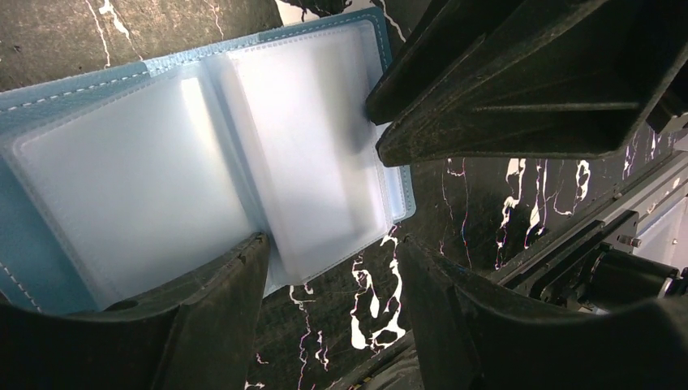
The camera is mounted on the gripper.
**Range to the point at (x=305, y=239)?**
Roughly 15.0 cm.

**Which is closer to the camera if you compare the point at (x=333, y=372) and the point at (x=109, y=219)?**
The point at (x=109, y=219), I think.

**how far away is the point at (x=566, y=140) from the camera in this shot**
Estimated at 12.0 cm.

